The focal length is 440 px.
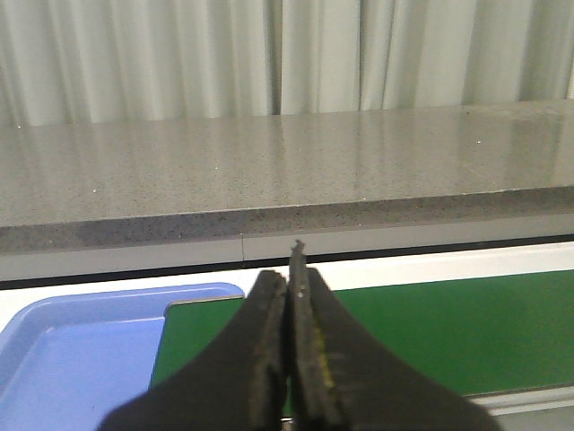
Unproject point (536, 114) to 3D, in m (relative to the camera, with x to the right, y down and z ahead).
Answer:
(0.583, -0.190, 1.038)

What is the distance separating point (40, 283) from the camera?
0.626 meters

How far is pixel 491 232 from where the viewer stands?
662mm

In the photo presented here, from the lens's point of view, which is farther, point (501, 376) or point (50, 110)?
point (50, 110)

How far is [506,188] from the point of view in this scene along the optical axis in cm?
63.4

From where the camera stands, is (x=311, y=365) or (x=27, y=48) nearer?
(x=311, y=365)

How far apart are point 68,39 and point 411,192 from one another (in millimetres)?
923

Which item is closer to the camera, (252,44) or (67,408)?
(67,408)

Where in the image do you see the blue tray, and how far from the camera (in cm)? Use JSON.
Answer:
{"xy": [82, 341], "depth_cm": 50.0}

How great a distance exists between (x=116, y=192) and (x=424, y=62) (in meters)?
0.916

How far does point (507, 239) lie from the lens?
671 millimetres

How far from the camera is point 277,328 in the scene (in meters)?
0.088

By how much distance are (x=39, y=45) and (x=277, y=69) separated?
59.0cm

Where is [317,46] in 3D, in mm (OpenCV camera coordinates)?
(77, -394, 1165)

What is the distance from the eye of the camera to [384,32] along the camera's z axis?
115.0 cm

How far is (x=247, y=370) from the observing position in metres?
0.068

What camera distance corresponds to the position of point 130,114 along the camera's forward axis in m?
1.186

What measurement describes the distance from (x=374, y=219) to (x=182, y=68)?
2.478 feet
